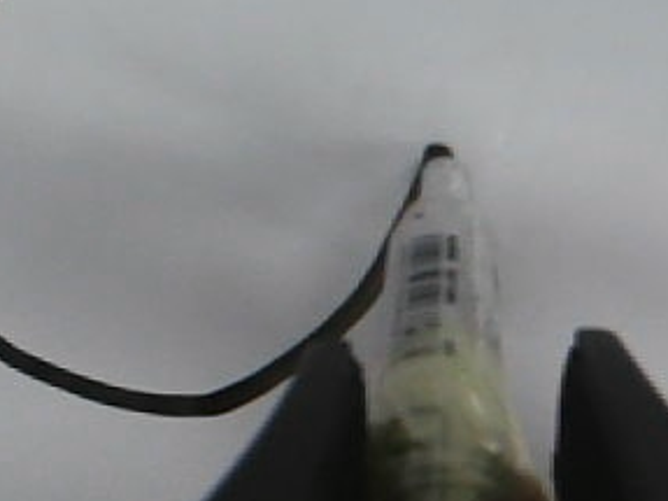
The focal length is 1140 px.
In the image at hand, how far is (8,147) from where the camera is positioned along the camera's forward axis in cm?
19.6

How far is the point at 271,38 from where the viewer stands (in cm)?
17.8

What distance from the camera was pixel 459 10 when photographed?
171 millimetres

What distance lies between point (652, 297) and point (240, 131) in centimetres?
6.9

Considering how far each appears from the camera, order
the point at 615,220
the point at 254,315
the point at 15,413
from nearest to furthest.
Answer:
the point at 615,220 → the point at 254,315 → the point at 15,413

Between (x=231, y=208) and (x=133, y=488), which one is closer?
(x=231, y=208)

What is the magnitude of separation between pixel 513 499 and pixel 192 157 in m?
0.10

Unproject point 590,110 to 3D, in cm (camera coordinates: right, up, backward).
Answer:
(3.9, 2.1, -16.8)

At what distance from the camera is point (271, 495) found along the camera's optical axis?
88 mm

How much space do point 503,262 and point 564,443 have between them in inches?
2.79

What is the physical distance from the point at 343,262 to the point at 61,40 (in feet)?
0.19

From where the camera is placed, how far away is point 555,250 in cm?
17.4

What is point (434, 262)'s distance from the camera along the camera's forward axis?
131mm

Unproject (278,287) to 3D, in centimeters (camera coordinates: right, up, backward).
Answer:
(-0.9, -0.6, -18.9)

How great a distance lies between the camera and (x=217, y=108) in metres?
0.18

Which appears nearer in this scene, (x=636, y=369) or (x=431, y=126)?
(x=636, y=369)

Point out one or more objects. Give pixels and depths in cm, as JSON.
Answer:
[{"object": "marker", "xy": [438, 285], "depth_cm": 12.6}]

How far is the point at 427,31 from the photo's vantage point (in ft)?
0.57
